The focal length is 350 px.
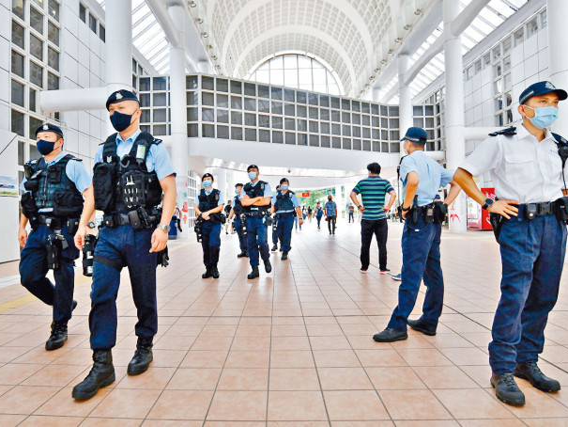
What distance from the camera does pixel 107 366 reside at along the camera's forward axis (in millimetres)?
2375

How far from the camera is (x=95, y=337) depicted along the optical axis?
7.79 feet

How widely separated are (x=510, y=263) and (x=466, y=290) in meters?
3.25

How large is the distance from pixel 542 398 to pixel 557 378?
37 centimetres

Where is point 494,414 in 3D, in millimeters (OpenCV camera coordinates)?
(1184, 1129, 1994)

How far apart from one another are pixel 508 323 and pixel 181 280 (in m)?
5.17

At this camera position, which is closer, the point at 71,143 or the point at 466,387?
the point at 466,387

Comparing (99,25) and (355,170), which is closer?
(99,25)

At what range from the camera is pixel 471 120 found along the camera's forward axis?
23.7 m

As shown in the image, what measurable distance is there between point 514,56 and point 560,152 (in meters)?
21.2

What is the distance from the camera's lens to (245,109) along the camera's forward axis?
2027 centimetres

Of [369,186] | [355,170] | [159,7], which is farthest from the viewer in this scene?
[355,170]

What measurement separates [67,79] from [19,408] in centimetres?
1316

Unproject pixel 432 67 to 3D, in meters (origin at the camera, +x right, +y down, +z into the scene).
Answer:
(11.44, -11.26, 27.27)

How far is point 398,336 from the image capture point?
314cm

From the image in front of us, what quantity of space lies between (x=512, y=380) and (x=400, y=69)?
82.1 ft

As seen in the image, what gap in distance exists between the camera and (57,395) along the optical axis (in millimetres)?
2258

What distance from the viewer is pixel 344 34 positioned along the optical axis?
3313 centimetres

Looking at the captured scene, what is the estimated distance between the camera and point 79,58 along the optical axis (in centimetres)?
1320

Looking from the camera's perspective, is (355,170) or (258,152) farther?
(355,170)

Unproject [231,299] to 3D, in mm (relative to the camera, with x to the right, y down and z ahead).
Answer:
(-716, 1168, 4788)

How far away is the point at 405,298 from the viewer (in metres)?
3.18

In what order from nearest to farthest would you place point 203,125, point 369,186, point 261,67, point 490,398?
point 490,398 → point 369,186 → point 203,125 → point 261,67
